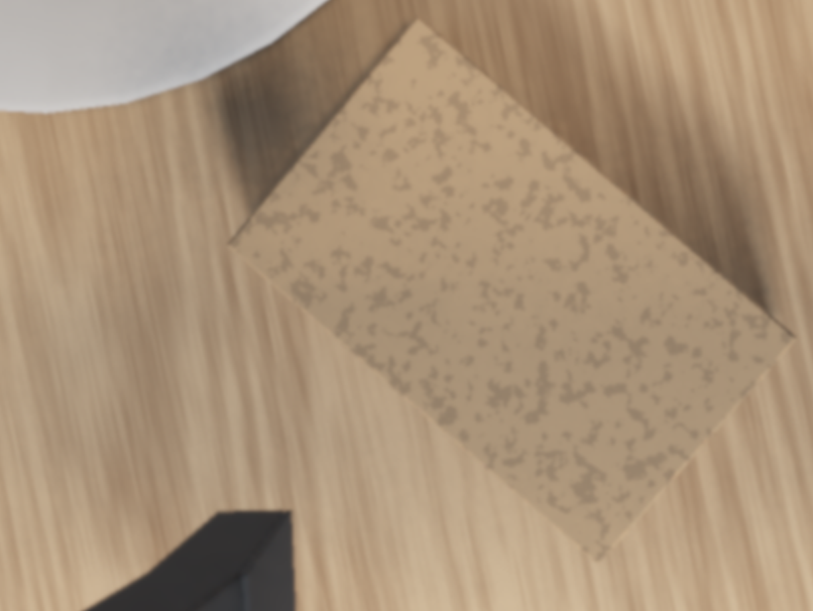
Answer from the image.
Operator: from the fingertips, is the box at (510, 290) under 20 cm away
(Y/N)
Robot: Y.
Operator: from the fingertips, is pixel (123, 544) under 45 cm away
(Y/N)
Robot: Y.
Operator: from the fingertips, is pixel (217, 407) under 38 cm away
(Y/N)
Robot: Y.
